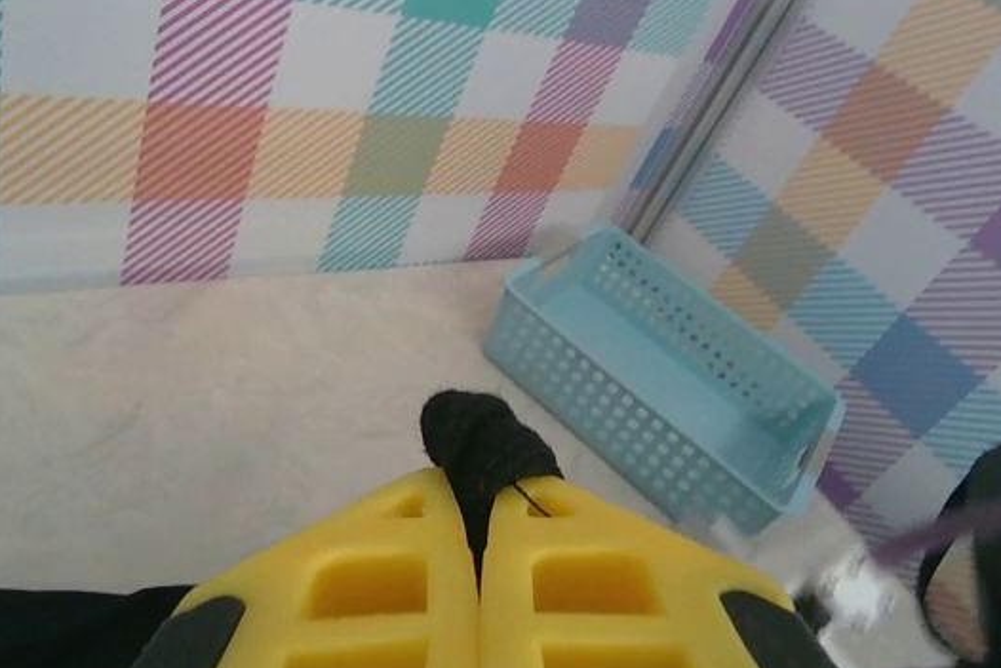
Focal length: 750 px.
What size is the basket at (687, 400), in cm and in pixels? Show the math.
True size ≈ 29.2 cm
Edges: (514, 272), (808, 496)
Apparent size = √((808 − 514)² + (496 − 272)²) = 370 px
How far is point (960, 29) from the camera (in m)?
0.67
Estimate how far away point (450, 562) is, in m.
0.07
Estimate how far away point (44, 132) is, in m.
0.49
